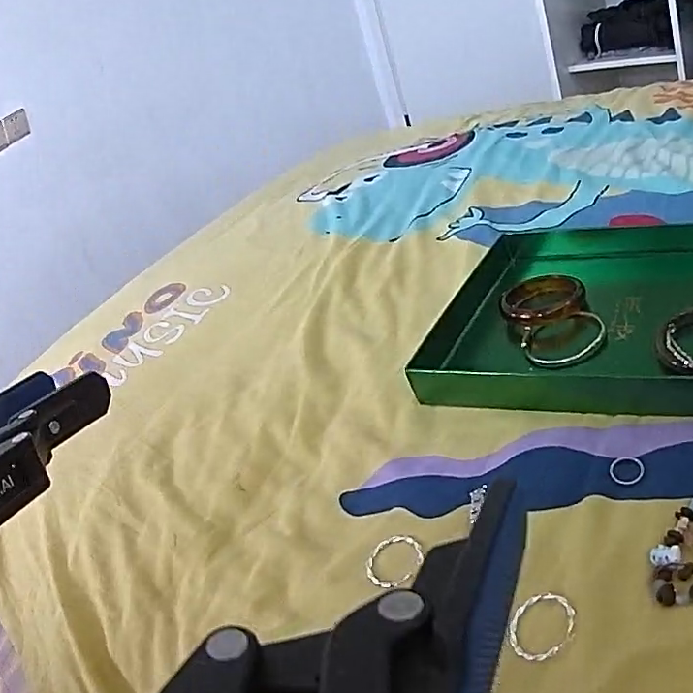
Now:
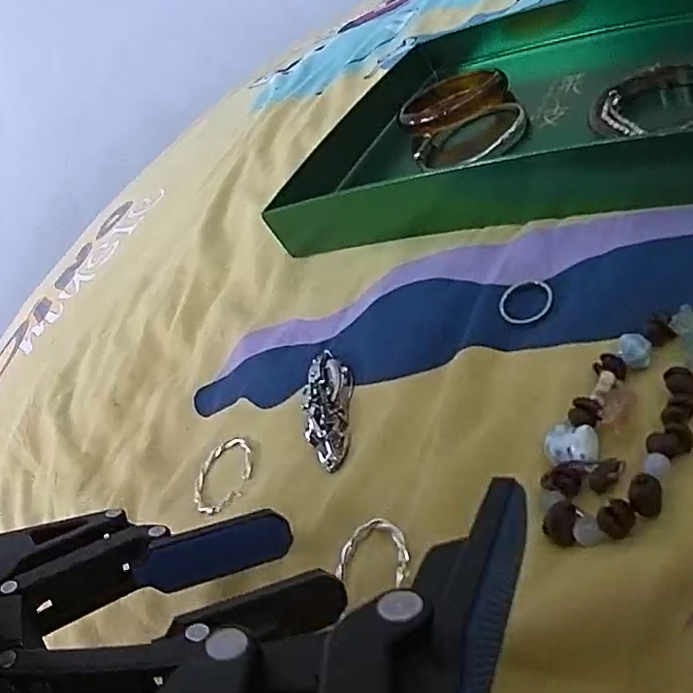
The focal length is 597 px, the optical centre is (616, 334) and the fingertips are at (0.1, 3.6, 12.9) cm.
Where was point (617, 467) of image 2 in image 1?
out of view
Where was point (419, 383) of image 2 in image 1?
[559, 514]
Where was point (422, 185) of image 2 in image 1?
[536, 379]
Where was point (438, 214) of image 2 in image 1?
[548, 398]
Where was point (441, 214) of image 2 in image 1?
[550, 399]
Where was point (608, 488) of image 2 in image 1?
[690, 577]
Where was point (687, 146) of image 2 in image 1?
out of view
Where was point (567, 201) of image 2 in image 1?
[643, 404]
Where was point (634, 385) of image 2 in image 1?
out of view
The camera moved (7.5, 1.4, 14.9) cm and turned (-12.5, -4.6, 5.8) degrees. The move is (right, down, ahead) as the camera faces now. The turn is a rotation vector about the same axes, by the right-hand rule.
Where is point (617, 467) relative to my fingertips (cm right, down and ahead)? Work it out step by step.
Same point in image 1: out of view, so can't triangulate
Depth by eye ≈ 16.3 cm
Right of the camera = (x − centre x) × depth / focal length = (617 − 616) × 16.3 / 597 = 0.0 cm
Down from the camera = (y − centre y) × depth / focal length = (467 − 334) × 16.3 / 597 = 3.6 cm
Offset = (right, down, depth) − fingertips = (0.0, 3.6, 16.3) − (0.1, 3.6, 12.9) = (-0.1, 0.0, 3.4) cm
Between the fingers? no
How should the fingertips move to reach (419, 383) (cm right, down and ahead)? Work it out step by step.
Same point in image 1: (559, 514)
Lens distortion: small
With the camera's turn undone = (559, 514) rotated by (12.5, 4.6, -5.8) degrees = (620, 381)
Disparity in x = 620 − 419 = 201 px
Pixels from centre = 620 − 616 = 4 px
Depth = (focal length × move right − pixels from centre × move ahead) / disparity = (597 × 7.5 − 4 × 14.9) / 201 = (4477.5 − 59.6) / 201 = 4417.9 / 201 = 22.0 cm
Right of the camera ≈ -7.6 cm
Down from the camera ≈ 1.9 cm
Offset = (right, down, depth) − fingertips = (-7.6, 1.9, 22.0) − (0.1, 3.6, 12.9) = (-7.7, -1.7, 9.1) cm
Between the fingers? no
